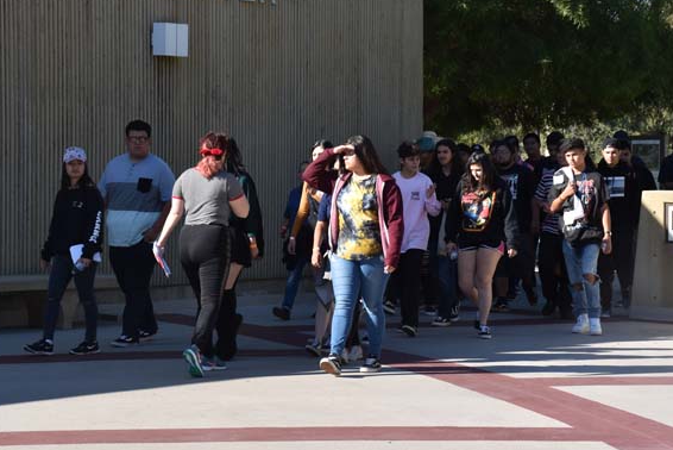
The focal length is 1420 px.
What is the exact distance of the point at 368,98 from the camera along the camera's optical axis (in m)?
17.1

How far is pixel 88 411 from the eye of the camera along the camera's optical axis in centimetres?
856

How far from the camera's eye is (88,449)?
7404 millimetres

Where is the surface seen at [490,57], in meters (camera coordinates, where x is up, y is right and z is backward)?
(2.69, 2.48, -22.82)

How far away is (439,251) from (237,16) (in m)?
3.78

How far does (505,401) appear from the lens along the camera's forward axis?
9.09 meters

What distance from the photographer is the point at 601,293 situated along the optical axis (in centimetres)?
1487

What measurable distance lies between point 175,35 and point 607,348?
19.0 ft

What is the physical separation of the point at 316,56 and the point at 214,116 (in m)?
1.68

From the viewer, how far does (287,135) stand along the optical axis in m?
16.2

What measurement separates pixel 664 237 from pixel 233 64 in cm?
502

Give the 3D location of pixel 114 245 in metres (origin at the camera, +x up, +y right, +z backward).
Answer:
(-0.17, -1.85, -11.87)

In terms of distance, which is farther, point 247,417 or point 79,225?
point 79,225

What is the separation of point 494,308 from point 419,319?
1.33 metres

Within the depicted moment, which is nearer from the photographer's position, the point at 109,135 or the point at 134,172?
the point at 134,172

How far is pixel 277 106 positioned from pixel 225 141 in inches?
232

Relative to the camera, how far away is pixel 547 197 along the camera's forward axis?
1451 centimetres

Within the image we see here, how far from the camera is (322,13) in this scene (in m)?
16.6

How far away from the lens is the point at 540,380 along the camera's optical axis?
10.1 metres

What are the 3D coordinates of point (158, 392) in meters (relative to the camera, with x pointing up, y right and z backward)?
(-1.10, -1.17, -9.35)

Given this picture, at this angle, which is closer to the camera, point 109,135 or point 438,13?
point 109,135

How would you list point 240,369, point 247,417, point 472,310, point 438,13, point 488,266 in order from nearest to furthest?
point 247,417
point 240,369
point 488,266
point 472,310
point 438,13

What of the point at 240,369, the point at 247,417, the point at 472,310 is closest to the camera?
the point at 247,417
